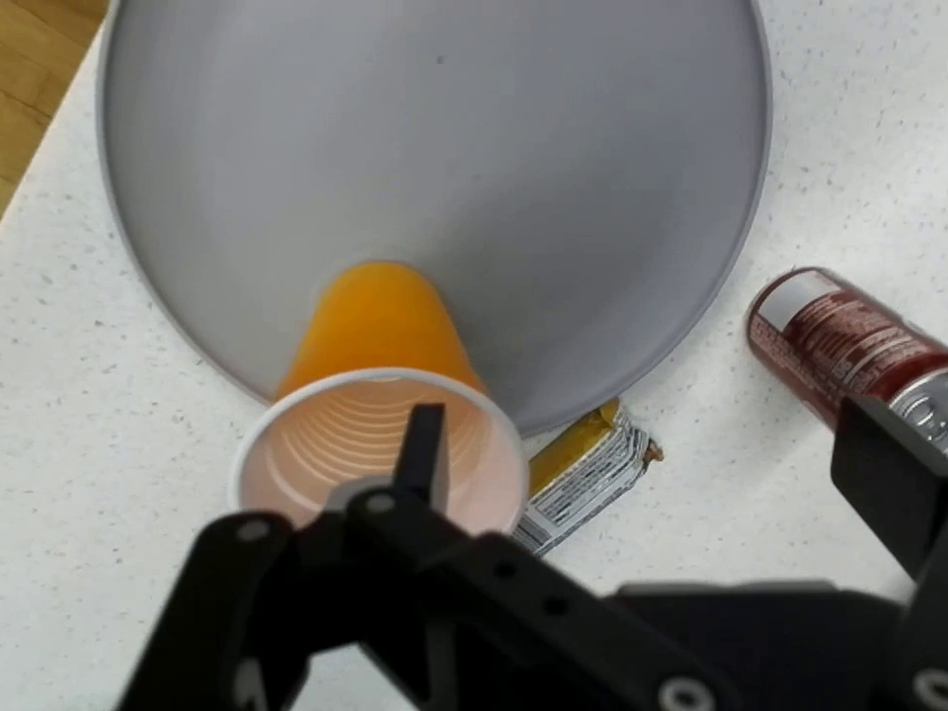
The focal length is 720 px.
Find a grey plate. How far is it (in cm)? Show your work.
Location: (506, 141)
Edge pixels: (118, 217), (750, 217)
Apparent size = 750 - 118 = 632 px
True size ~ 26.3 cm
Depth = focal length * true size / apparent size = 720 * 26.3 / 632 = 30.0 cm
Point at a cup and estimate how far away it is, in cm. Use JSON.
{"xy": [383, 358], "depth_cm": 20.9}
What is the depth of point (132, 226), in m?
0.278
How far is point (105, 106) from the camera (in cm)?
25.4
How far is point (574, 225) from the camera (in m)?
0.322
